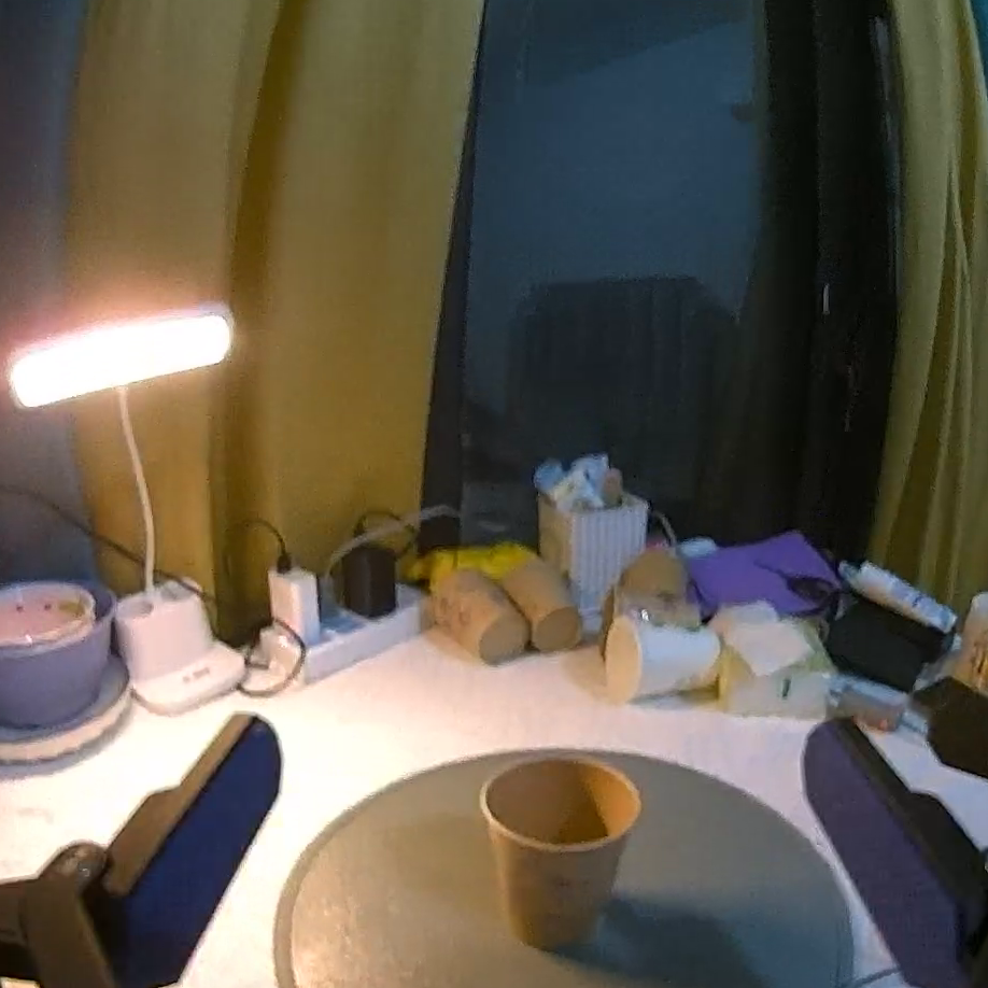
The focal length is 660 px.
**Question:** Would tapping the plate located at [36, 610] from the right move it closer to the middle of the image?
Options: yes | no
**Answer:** no

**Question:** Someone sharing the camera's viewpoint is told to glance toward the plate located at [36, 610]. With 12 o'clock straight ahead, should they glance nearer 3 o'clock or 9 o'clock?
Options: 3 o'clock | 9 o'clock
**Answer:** 9 o'clock

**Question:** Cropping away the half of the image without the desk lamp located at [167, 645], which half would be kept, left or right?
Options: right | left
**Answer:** left

